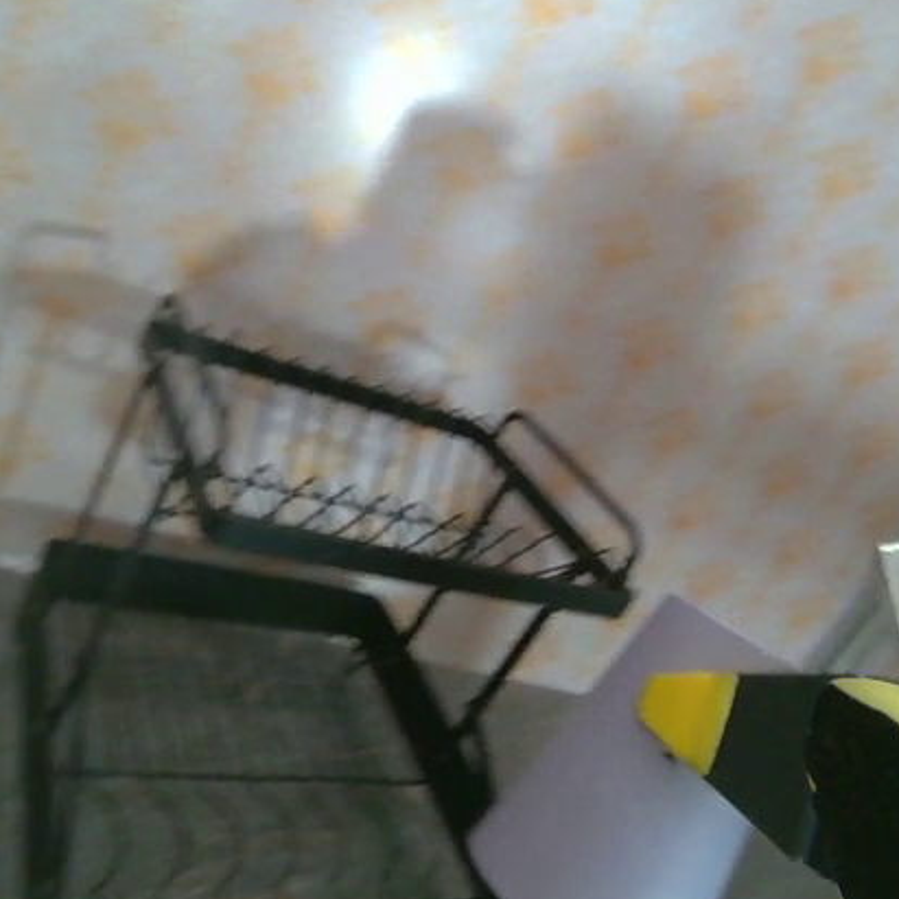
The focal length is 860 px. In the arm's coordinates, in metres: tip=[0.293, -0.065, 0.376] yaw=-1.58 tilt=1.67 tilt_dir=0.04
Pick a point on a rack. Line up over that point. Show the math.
Rack: pixel (318, 539)
Spot straight below the gripper: below the picture
Offset right in the picture ≈ 0.027 m
Offset up in the picture ≈ 0.268 m
Picture right, in the arm's axes = (cos(yaw), sin(yaw)) = (cos(-1.58), sin(-1.58)) = (-0.009, -1.000)
Picture up, in the arm's axes = (-sin(yaw), cos(yaw)) = (1.000, -0.009)
Move = offset right · picture right + offset up · picture up = 0.027 · (-0.009, -1.000) + 0.268 · (1.000, -0.009) = (0.268, -0.029) m
New position = tip + move = (0.293, -0.065) + (0.268, -0.029) = (0.561, -0.094) m
Length of the move = √(0.268² + (-0.029)²) = 0.270 m
Already lined up (within 0.02 m)? 0.270 ≥ 0.02, so no
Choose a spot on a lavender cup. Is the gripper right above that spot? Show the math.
Lavender cup: pixel (602, 812)
Spot straight below the gripper: below the picture
Offset right in the picture ≈ 0.147 m
Offset up in the picture ≈ 0.164 m
Picture right, in the arm's axes = (cos(yaw), sin(yaw)) = (cos(-1.58), sin(-1.58)) = (-0.009, -1.000)
Picture up, in the arm's axes = (-sin(yaw), cos(yaw)) = (1.000, -0.009)
Move = offset right · picture right + offset up · picture up = 0.147 · (-0.009, -1.000) + 0.164 · (1.000, -0.009) = (0.163, -0.148) m
New position = tip + move = (0.293, -0.065) + (0.163, -0.148) = (0.456, -0.213) m
Length of the move = √(0.163² + (-0.148)²) = 0.220 m
Lined up (within 0.02 m)? 0.220 ≥ 0.02, so no
